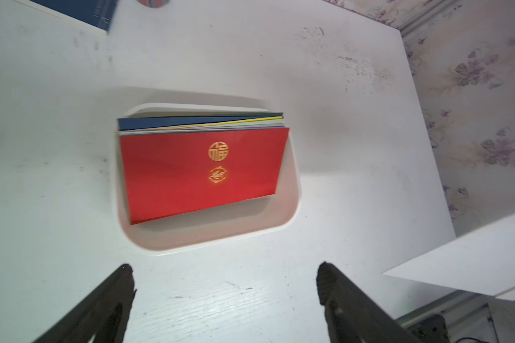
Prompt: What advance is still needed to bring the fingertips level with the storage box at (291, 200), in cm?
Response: 18.8 cm.

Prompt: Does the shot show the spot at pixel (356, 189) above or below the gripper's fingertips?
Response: The spot at pixel (356, 189) appears above the gripper's fingertips in the shot.

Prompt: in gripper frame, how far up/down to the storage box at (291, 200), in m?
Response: Go 0.105 m down.

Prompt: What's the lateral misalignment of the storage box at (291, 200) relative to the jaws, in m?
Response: Estimate: 0.092 m right.

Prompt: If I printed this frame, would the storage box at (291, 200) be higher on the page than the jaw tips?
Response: Yes.

